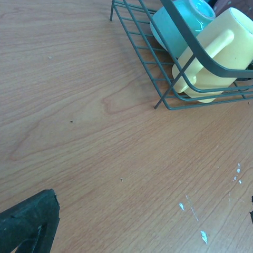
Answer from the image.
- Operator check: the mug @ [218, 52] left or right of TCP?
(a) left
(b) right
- b
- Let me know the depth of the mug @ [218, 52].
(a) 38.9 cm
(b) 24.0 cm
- b
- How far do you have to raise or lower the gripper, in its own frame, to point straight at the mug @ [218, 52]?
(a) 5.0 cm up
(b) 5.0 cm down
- a
